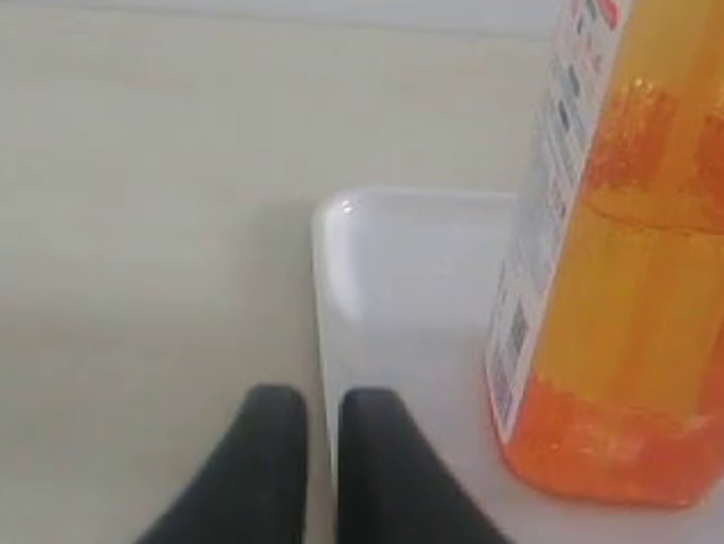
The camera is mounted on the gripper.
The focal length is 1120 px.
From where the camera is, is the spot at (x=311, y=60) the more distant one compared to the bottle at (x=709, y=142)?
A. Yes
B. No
A. Yes
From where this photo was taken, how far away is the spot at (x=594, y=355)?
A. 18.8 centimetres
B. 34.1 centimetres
B. 34.1 centimetres
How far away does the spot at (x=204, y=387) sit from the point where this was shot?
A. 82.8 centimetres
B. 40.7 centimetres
B. 40.7 centimetres
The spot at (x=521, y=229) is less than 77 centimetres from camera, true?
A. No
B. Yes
B. Yes
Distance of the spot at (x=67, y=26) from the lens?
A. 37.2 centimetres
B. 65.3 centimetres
B. 65.3 centimetres
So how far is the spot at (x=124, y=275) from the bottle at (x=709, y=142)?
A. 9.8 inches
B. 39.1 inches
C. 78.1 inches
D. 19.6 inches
A. 9.8 inches
